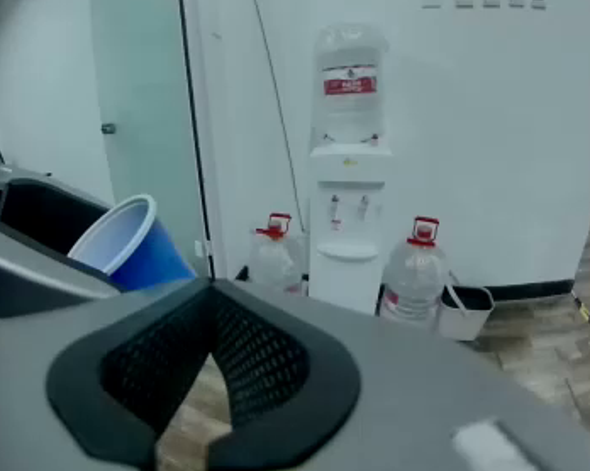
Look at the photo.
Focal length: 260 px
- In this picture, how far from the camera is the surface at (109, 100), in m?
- 1.101 m
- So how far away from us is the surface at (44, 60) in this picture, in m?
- 1.120 m
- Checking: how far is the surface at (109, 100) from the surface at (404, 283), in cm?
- 183.0 cm
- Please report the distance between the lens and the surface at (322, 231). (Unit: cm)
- 111.1 cm
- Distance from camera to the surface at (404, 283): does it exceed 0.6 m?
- yes
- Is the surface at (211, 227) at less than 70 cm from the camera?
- no
